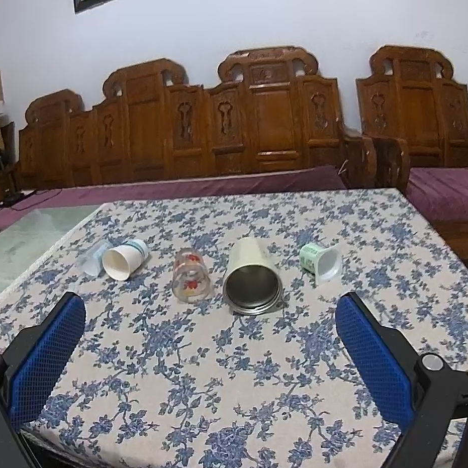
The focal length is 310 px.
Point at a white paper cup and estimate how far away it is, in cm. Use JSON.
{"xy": [129, 256], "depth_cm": 59.8}
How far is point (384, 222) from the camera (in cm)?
67.2
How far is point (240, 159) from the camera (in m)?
1.577
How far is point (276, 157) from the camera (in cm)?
153.2
